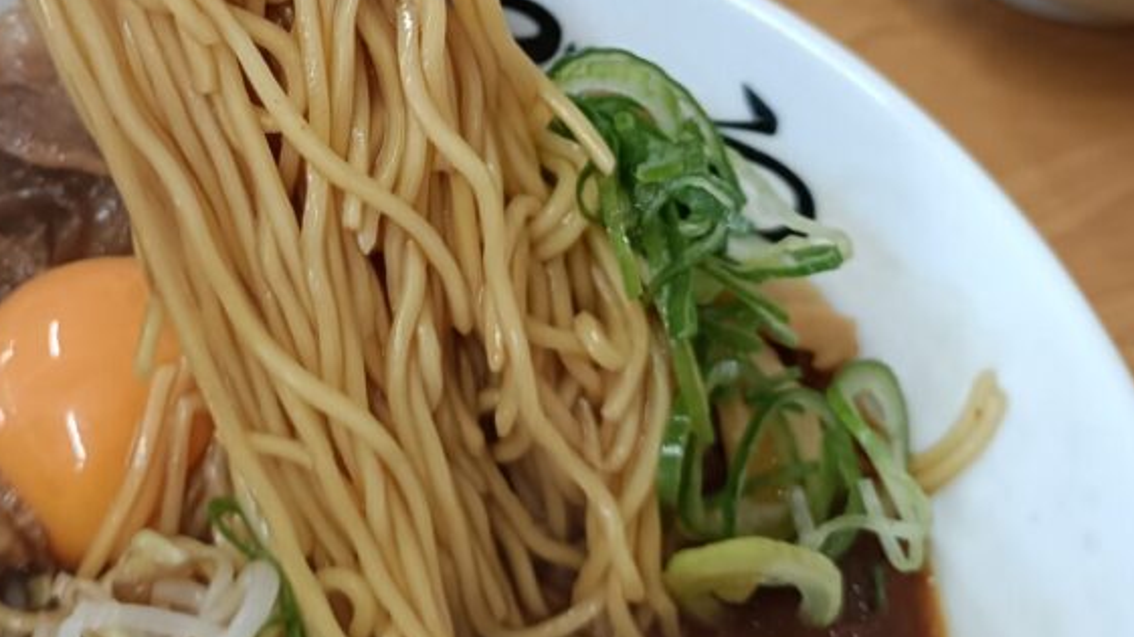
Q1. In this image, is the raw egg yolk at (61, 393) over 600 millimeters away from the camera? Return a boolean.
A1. False

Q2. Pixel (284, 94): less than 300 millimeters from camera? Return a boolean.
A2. True

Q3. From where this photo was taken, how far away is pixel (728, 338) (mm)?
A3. 248 millimeters.

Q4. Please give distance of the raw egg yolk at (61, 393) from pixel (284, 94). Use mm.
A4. 59 millimeters.

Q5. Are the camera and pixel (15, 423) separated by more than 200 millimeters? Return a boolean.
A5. True

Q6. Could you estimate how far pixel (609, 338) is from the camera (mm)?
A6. 236 millimeters.

